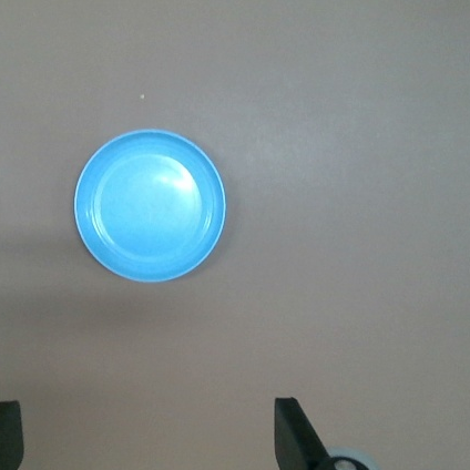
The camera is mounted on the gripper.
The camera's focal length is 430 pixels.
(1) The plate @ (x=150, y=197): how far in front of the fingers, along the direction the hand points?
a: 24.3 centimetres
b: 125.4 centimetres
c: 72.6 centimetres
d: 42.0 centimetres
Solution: d
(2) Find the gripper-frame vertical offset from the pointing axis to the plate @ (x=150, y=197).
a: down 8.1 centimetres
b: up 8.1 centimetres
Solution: b
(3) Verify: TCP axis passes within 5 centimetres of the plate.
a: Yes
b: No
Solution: b
